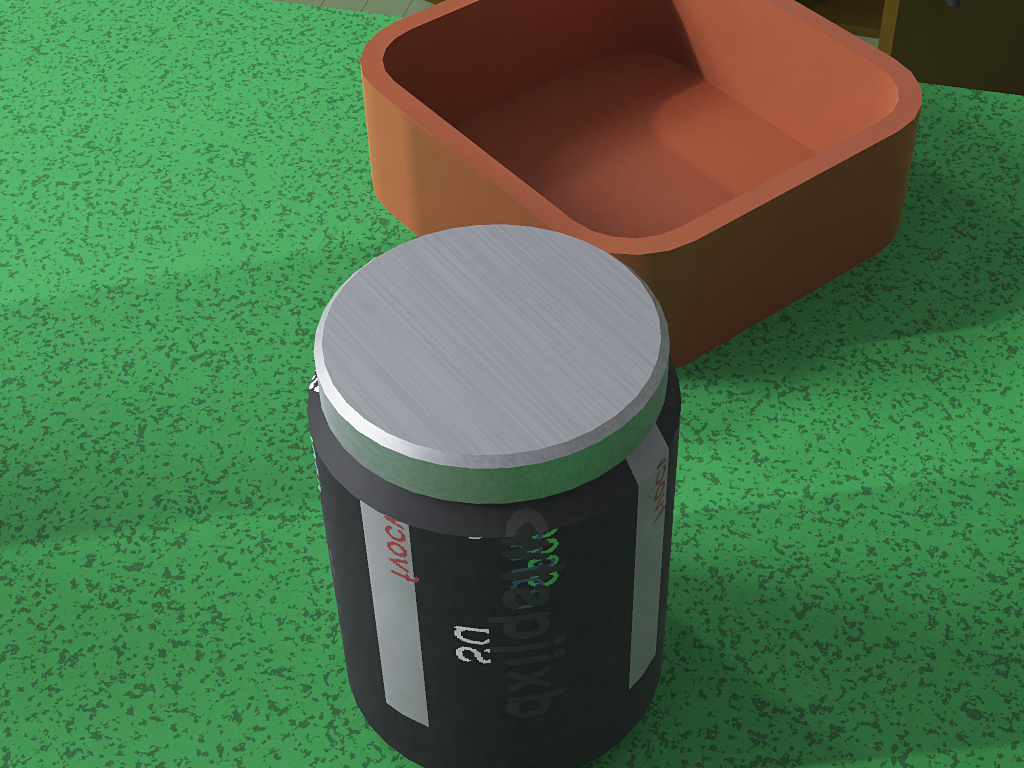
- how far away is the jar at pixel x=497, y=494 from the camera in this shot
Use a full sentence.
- The distance from the camera to the jar at pixel x=497, y=494 is 34.6 centimeters.
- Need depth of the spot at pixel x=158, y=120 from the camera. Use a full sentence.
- In this image, the depth of the spot at pixel x=158, y=120 is roughly 64.0 centimeters.
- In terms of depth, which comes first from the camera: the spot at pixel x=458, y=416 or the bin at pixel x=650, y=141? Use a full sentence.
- Of the spot at pixel x=458, y=416 and the bin at pixel x=650, y=141, the shallower in depth is the spot at pixel x=458, y=416.
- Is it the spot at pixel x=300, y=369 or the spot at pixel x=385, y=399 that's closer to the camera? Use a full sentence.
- The nearer to the camera, of the spot at pixel x=300, y=369 and the spot at pixel x=385, y=399, is the spot at pixel x=385, y=399.
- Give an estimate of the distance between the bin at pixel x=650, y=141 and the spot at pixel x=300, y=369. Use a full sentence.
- A string stretched from the bin at pixel x=650, y=141 to the spot at pixel x=300, y=369 would measure 16.9 centimeters.
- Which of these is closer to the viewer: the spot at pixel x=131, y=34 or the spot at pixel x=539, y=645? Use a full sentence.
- Out of the spot at pixel x=131, y=34 and the spot at pixel x=539, y=645, closest to the camera is the spot at pixel x=539, y=645.
